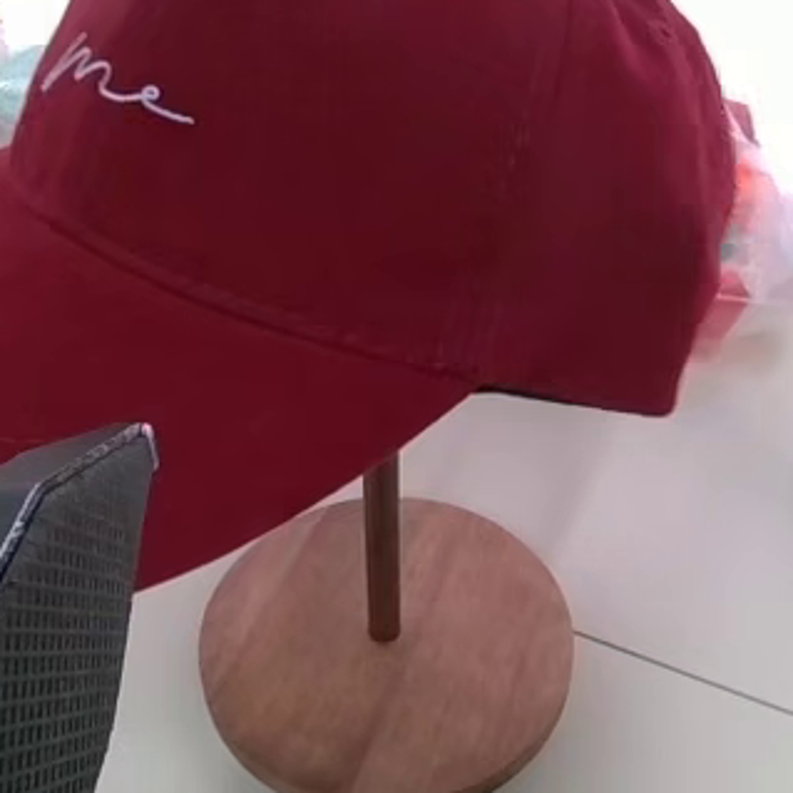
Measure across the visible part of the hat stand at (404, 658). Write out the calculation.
True size ~ 13.3 cm
Edge pixels: (200, 658), (572, 658)
Size in the image = 572 - 200 = 372 px
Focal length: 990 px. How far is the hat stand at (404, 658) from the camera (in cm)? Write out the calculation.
Depth = focal length * true size / size in the image = 990 * 13.3 / 372 = 35.4 cm
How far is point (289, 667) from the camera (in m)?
0.35
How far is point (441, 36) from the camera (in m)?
0.19
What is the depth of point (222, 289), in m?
0.20
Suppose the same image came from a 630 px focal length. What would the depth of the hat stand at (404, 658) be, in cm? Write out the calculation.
Depth = focal length * true size / size in the image = 630 * 13.3 / 372 = 22.5 cm
